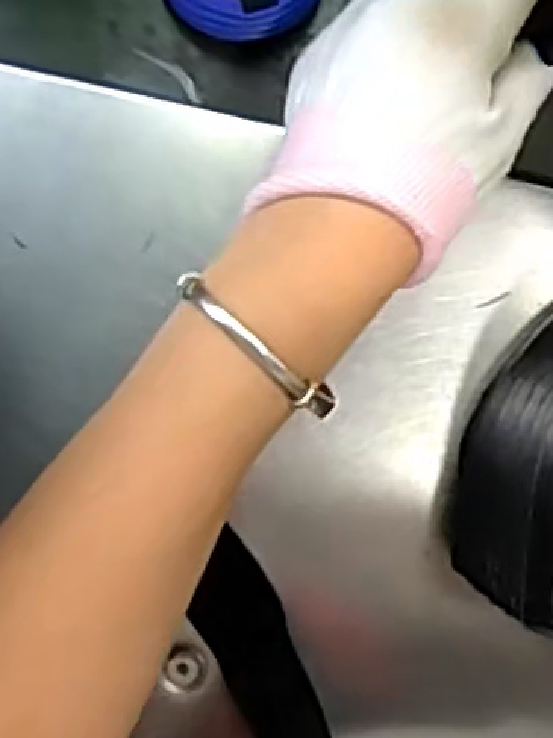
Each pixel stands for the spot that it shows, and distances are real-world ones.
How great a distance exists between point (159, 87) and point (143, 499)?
193 mm

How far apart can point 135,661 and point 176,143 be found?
0.617ft

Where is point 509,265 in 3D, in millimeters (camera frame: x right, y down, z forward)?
(91, -41, 388)

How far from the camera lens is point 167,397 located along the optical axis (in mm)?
296

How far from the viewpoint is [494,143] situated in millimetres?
306

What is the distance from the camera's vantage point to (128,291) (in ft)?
1.291

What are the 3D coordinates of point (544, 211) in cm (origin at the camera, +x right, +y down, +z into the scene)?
(10.6, -6.2, 39.0)

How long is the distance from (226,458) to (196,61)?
194 millimetres

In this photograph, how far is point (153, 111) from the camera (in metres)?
0.386

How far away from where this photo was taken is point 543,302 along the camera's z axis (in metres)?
0.389

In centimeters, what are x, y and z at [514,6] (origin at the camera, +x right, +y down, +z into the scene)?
(7.4, -11.2, 29.7)

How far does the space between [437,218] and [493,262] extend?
97 mm

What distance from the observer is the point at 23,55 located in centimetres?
40.3

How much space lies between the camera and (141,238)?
39.1 cm

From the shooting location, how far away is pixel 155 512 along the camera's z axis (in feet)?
0.951

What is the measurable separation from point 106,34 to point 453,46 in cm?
17.9

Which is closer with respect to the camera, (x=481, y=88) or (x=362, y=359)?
(x=481, y=88)

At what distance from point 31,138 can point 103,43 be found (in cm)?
5.7

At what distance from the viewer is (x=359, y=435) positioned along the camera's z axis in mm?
422
